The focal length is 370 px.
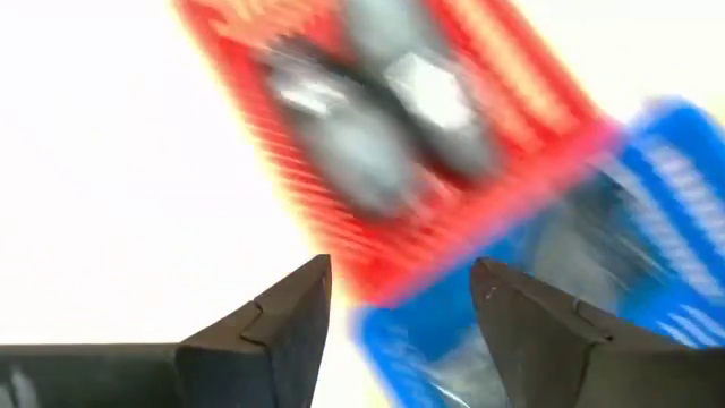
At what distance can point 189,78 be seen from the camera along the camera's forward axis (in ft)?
0.62

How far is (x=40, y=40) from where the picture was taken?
18.8 cm

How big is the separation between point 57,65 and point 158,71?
51 millimetres

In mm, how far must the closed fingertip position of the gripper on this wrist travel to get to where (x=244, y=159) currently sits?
117

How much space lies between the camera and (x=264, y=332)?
6.2 cm

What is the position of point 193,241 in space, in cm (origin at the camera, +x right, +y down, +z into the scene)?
(-8.7, 1.8, 18.8)

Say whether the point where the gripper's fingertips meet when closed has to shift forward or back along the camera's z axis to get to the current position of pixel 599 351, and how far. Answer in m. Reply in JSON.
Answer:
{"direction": "back", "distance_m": 0.052}

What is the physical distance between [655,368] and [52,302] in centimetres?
23.9

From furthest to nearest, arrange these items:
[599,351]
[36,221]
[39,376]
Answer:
[36,221] > [599,351] > [39,376]

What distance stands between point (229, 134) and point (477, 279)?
146 mm

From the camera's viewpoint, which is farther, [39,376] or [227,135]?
[227,135]

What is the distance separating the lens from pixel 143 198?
0.19 m

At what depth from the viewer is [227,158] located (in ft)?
0.62

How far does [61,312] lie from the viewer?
0.18m

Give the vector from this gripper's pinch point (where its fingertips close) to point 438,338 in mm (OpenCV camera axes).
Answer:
(27, 47, 76)

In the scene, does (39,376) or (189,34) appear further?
(189,34)

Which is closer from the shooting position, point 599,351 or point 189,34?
point 599,351

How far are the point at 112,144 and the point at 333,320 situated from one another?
0.14 meters

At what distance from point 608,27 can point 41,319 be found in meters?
0.33

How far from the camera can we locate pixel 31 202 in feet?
0.61

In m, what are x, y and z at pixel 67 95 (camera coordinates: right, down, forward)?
(-0.152, -0.057, 0.188)

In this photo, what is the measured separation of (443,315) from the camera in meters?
0.18

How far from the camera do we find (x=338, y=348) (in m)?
0.19

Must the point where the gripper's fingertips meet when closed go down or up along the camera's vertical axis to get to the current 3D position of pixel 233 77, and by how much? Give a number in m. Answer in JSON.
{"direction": "up", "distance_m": 0.083}

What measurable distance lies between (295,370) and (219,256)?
0.13m

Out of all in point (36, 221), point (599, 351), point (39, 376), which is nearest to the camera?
point (39, 376)

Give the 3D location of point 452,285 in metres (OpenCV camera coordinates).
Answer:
(0.045, 0.039, 0.186)
